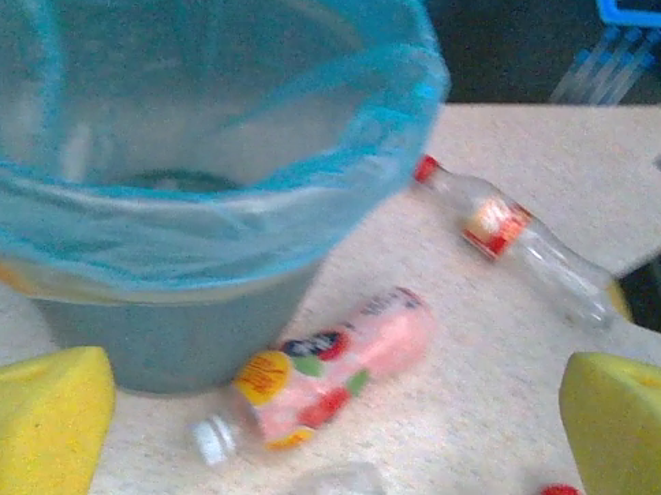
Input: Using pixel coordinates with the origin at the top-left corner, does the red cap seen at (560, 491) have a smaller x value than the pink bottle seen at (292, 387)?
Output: no
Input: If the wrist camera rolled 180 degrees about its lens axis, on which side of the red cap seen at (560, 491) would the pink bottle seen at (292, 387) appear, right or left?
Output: right
